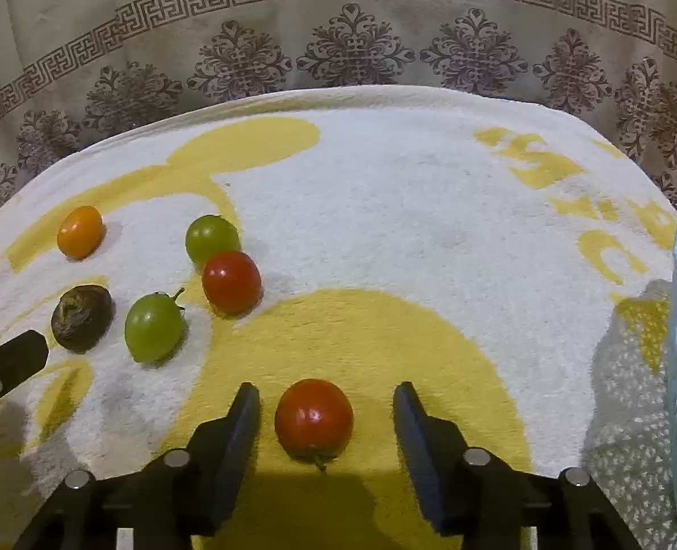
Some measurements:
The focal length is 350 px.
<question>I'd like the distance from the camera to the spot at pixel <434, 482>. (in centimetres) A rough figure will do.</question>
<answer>7 centimetres</answer>
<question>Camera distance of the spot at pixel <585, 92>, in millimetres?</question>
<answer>367 millimetres</answer>
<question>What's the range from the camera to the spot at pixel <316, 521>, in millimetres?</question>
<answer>93 millimetres</answer>
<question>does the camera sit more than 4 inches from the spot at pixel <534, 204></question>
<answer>yes</answer>
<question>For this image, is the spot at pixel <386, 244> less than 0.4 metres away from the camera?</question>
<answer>yes</answer>
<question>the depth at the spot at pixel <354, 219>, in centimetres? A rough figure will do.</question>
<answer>20 centimetres</answer>
